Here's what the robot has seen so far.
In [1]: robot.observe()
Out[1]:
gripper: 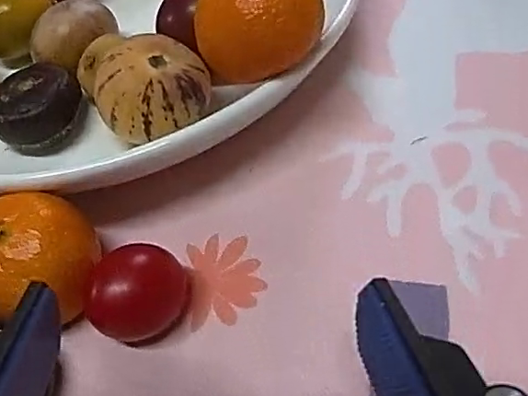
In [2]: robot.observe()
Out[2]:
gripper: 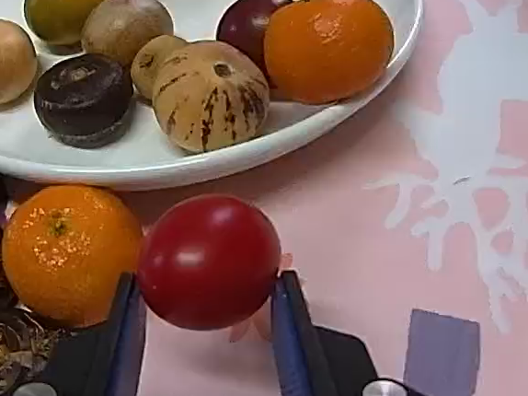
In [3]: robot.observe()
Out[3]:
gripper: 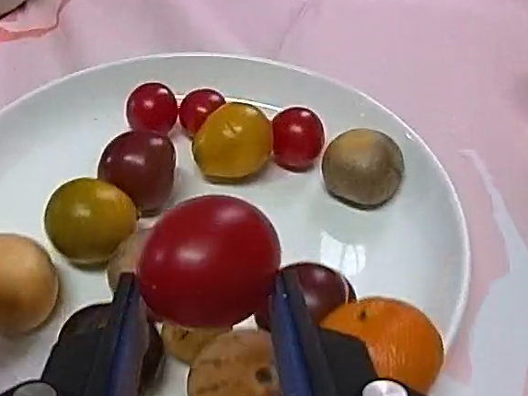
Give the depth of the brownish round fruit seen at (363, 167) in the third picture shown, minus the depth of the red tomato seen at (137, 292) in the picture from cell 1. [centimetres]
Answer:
11.2cm
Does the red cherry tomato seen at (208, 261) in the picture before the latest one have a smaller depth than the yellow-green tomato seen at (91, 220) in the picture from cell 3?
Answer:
Yes
